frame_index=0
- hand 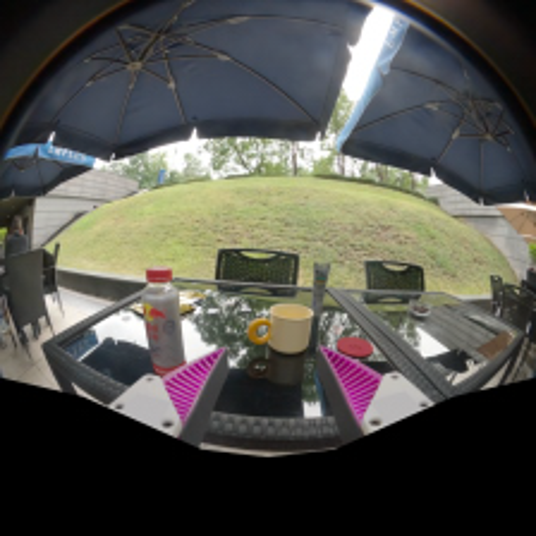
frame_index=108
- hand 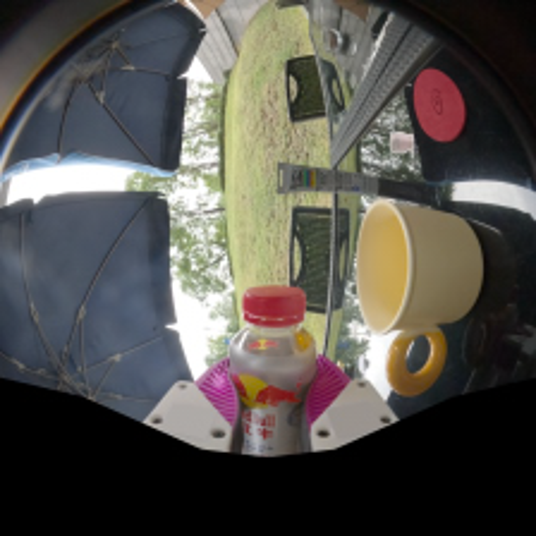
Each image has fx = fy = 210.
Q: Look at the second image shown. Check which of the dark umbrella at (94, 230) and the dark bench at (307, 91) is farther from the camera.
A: dark umbrella
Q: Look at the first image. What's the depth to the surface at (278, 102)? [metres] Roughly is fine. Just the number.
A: 1.4
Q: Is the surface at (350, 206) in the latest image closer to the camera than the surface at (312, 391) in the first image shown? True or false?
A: false
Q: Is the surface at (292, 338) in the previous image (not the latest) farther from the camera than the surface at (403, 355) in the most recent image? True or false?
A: true
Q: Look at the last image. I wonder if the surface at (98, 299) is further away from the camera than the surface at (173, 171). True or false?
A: false
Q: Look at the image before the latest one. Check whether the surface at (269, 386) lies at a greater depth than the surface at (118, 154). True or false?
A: false
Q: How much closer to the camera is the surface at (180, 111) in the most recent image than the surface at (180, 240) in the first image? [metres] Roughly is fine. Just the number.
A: 2.3
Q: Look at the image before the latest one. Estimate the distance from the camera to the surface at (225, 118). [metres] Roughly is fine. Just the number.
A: 1.6
